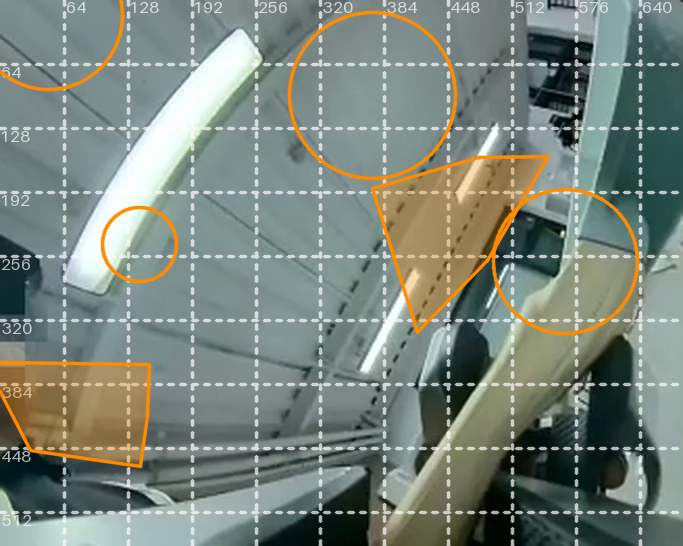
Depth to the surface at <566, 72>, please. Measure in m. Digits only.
4.53
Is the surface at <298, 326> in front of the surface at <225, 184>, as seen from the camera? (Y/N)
N
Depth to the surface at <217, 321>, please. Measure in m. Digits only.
2.23
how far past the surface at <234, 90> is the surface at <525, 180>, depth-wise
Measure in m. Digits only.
2.98
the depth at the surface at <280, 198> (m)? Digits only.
2.30
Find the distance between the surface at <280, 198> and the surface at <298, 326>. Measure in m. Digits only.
1.15
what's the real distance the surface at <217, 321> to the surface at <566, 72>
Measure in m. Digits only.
6.89
